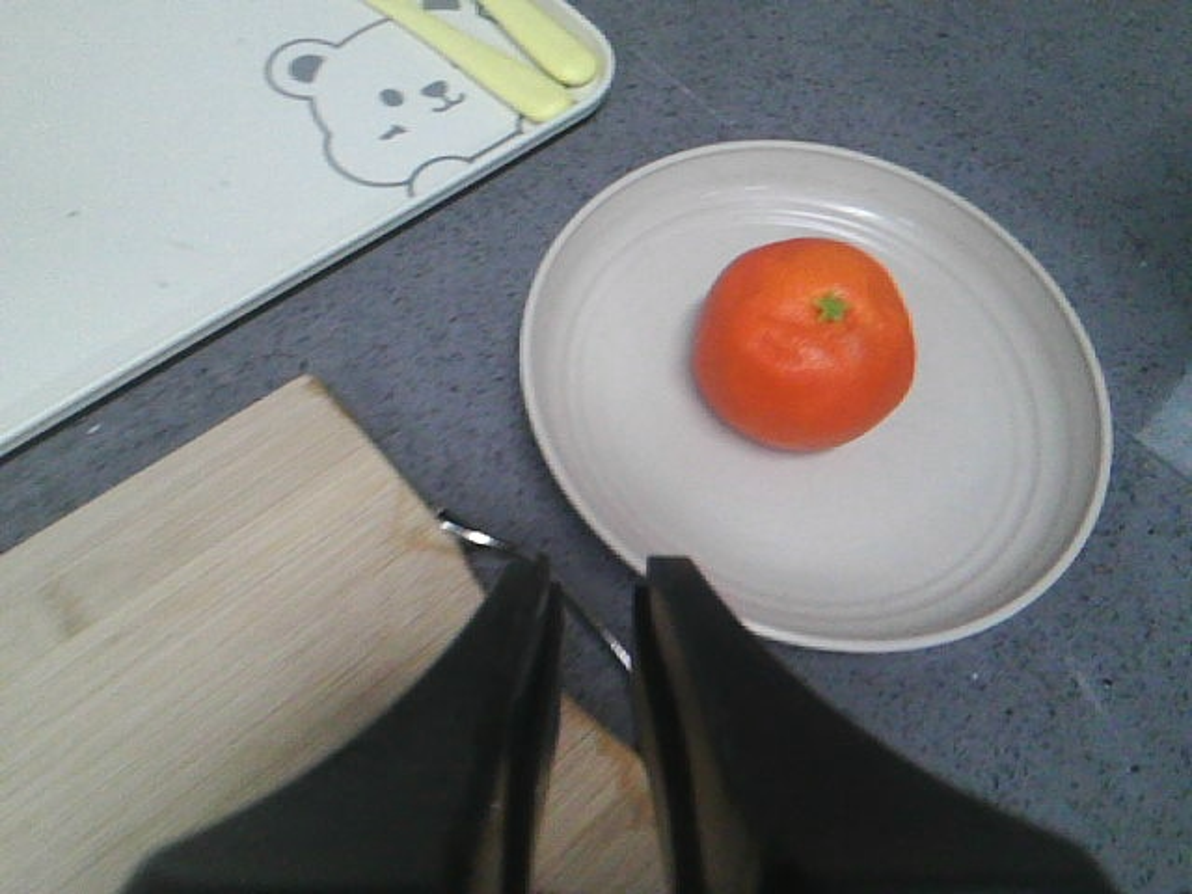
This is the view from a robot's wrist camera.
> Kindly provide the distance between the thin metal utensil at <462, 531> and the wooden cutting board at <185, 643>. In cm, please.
8.4 centimeters
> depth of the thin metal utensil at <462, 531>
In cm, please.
28.9 centimeters
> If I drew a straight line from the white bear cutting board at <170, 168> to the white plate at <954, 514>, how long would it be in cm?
31.7 centimeters
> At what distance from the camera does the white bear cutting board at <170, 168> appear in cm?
35.4 centimeters
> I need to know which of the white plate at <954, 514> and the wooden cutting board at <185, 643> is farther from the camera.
The white plate
